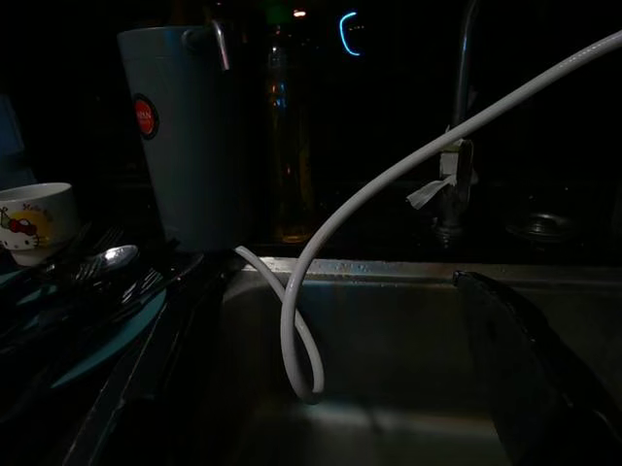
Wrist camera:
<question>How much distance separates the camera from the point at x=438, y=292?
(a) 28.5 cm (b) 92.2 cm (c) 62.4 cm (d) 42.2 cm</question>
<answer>(d) 42.2 cm</answer>
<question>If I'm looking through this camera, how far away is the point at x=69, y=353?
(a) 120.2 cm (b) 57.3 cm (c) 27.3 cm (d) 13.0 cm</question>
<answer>(c) 27.3 cm</answer>
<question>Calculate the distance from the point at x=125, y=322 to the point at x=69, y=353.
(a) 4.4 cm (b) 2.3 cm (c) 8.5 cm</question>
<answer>(a) 4.4 cm</answer>
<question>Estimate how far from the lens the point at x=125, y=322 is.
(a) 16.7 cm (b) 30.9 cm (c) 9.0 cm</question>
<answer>(b) 30.9 cm</answer>
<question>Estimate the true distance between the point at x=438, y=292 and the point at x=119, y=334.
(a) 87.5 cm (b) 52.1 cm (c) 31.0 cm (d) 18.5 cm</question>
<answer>(c) 31.0 cm</answer>
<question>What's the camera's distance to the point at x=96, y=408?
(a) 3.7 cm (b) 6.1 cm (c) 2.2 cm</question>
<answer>(b) 6.1 cm</answer>
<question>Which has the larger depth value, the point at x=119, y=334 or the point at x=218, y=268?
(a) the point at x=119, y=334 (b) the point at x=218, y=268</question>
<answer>(b) the point at x=218, y=268</answer>
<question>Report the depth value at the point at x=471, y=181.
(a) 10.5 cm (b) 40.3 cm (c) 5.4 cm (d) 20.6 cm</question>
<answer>(b) 40.3 cm</answer>
